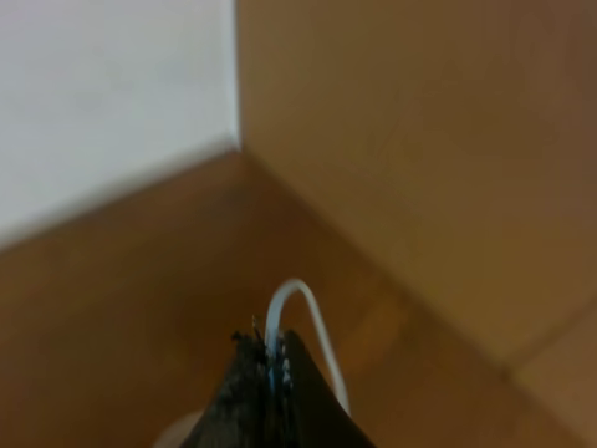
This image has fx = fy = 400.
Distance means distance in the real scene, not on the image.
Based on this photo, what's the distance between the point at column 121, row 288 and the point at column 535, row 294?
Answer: roughly 36.1 centimeters
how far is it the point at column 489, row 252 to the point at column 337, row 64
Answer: roughly 20.6 centimeters
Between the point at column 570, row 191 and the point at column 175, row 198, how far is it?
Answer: roughly 37.2 centimeters
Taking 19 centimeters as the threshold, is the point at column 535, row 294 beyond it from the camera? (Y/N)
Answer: Y
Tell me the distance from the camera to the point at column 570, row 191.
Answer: roughly 27.5 centimeters
